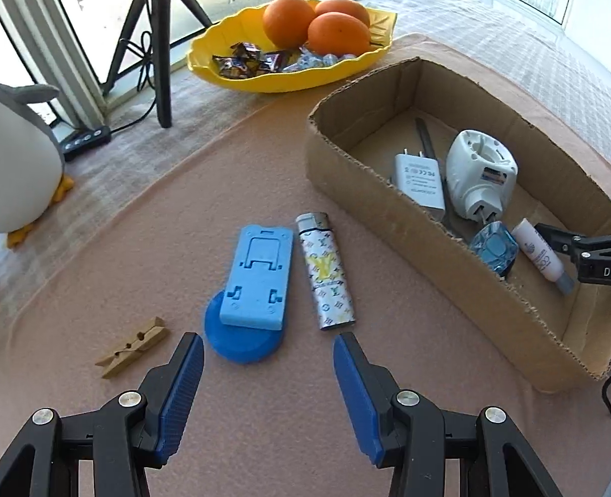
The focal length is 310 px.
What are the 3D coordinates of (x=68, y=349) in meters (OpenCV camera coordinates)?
(-0.176, 0.076, 0.173)

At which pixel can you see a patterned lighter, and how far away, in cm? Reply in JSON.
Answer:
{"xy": [325, 272], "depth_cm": 19.5}

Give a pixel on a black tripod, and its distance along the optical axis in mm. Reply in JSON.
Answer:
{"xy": [160, 25], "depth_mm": 221}

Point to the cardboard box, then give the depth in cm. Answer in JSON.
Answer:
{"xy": [376, 196], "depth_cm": 17.7}

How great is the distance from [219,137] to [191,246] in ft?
0.382

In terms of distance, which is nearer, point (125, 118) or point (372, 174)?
point (372, 174)

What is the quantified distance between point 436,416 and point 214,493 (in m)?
0.149

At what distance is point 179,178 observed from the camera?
247mm

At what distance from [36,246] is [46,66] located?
19.7 centimetres

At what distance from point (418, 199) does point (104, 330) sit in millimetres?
238

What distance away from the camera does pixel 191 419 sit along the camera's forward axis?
0.520ft

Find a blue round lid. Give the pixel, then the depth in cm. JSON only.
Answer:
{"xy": [242, 345], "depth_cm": 16.9}

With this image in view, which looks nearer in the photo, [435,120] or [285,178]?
[285,178]

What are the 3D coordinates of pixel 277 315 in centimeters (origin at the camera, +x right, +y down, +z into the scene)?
(-1.6, 3.7, 17.0)

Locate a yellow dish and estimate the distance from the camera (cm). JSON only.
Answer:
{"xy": [225, 71], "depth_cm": 26.4}

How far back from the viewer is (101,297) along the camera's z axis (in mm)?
194

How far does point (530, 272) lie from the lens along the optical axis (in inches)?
7.82

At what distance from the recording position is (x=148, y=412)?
0.067 meters

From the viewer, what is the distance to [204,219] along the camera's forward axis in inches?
8.91

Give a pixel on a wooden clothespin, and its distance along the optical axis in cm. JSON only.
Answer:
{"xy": [132, 347], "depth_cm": 16.8}

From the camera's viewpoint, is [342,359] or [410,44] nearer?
[342,359]

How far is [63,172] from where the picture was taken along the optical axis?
243 mm

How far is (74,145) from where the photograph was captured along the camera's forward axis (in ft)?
0.882
